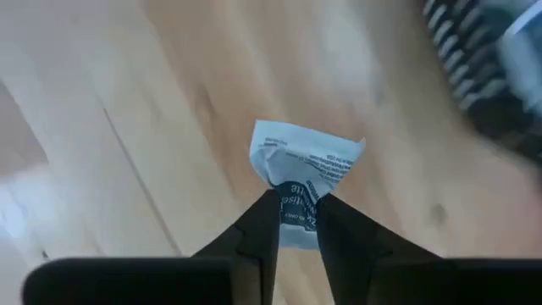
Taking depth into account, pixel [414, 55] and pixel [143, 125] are 14.7 cm apart.
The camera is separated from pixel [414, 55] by 13.8 cm.
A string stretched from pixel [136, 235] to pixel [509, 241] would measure 21.1 cm.
